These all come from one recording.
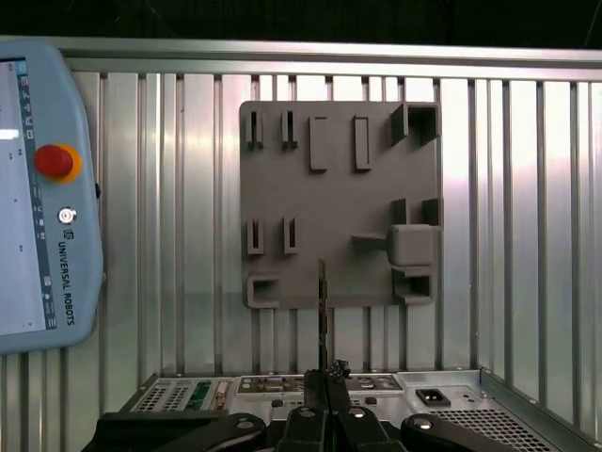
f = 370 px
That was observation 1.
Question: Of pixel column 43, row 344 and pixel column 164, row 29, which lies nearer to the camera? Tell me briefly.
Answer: Pixel column 43, row 344, I think.

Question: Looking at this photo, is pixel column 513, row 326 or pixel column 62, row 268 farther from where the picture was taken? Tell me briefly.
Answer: Pixel column 513, row 326 is deeper.

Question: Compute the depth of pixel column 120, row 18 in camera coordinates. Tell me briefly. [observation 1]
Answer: Pixel column 120, row 18 sits about 117.7 centimeters away.

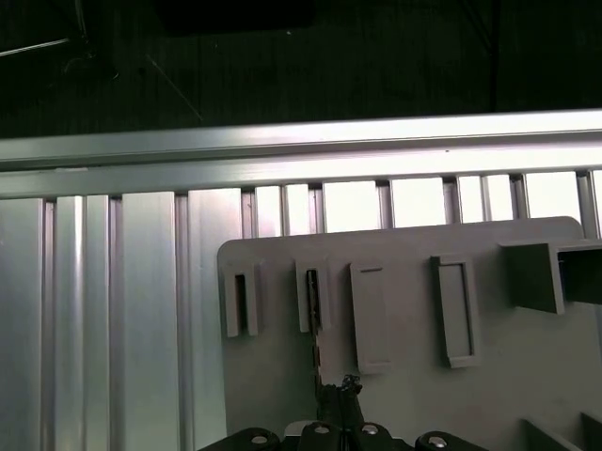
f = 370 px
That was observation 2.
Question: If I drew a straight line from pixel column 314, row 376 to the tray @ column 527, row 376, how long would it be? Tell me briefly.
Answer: Around 11.8 centimeters.

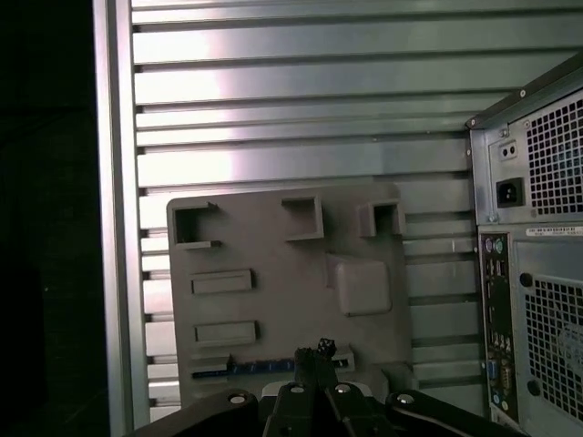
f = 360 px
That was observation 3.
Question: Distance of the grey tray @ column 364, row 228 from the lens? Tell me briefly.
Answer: 31.8 centimeters, roughly.

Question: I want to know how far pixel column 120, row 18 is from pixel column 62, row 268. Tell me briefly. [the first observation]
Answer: ~114.8 centimeters

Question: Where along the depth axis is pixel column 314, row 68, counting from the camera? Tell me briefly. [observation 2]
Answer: It's 104.6 centimeters away.

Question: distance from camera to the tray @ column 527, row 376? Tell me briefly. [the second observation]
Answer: The tray @ column 527, row 376 sits about 20.4 centimeters away.

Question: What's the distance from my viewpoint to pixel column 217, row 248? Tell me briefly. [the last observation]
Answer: About 33.4 centimeters.

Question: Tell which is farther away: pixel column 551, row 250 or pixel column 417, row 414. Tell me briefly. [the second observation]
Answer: It's pixel column 417, row 414.

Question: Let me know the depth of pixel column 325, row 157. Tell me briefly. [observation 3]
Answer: It's 34.7 centimeters away.

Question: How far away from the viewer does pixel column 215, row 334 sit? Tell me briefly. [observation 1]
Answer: Depth: 39.2 centimeters.

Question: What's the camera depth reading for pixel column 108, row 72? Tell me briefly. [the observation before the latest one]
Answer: 105.3 centimeters or so.

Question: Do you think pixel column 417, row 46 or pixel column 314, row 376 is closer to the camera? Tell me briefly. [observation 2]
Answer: It looks like pixel column 314, row 376 is nearer.

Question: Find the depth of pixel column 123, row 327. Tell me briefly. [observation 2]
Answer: Somewhere near 21.2 centimeters.

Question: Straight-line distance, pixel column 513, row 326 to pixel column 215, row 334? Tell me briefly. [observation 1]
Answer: I get 32.5 centimeters.

